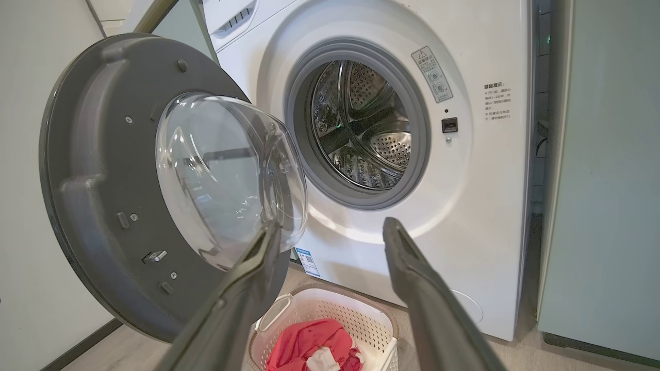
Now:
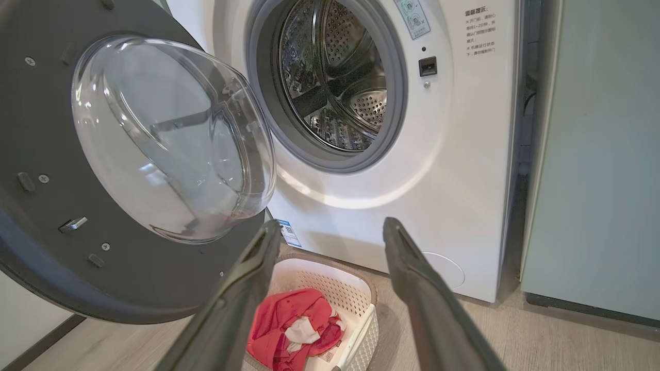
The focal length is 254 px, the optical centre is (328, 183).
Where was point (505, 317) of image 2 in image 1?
[523, 356]
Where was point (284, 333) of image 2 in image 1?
[306, 362]
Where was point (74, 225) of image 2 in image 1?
[156, 258]
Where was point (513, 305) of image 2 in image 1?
[530, 344]
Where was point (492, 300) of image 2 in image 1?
[510, 338]
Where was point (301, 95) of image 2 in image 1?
[326, 134]
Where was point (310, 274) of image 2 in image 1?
[331, 305]
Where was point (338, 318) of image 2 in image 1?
[357, 350]
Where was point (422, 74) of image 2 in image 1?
[444, 131]
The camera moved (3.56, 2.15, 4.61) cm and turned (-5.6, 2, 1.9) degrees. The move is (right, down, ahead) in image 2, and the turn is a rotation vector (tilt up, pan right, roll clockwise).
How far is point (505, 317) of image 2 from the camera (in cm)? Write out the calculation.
In image 1: (523, 356)
Lens distortion: too large to triangulate
Estimated depth ≈ 48.9 cm
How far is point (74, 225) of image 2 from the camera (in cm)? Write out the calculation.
In image 1: (156, 258)
Lens distortion: too large to triangulate
Estimated depth ≈ 20.6 cm
